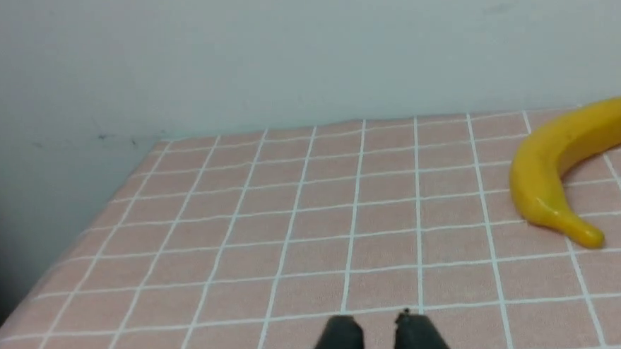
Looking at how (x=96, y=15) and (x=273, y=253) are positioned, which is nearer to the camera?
(x=273, y=253)

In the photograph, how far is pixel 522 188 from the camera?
400 mm

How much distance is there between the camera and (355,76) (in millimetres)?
562

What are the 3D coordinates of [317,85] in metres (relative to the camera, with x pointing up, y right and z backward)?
(0.079, 0.007, -0.572)

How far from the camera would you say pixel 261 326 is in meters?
0.36

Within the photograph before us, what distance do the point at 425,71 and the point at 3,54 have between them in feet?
1.22

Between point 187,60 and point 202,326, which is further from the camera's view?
point 187,60

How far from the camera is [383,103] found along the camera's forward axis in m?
0.57

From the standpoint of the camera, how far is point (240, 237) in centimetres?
44.7

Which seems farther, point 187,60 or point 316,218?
point 187,60

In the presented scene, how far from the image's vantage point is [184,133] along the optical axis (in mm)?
620

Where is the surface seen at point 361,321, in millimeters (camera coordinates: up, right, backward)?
(-83, 28, -354)

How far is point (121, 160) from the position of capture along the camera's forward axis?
646mm

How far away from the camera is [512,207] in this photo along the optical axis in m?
0.42

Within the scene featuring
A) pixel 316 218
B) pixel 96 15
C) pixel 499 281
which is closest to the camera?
pixel 499 281

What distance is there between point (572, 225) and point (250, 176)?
0.25 m

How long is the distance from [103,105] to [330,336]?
0.55 metres

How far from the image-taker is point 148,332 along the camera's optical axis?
0.38 meters

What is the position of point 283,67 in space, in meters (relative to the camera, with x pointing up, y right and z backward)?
(0.093, -0.023, -0.567)

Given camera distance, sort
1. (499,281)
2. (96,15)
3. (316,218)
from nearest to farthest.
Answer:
(499,281) < (316,218) < (96,15)

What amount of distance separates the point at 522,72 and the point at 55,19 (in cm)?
40.0

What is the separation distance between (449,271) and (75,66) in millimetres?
394

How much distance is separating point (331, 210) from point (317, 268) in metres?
0.07
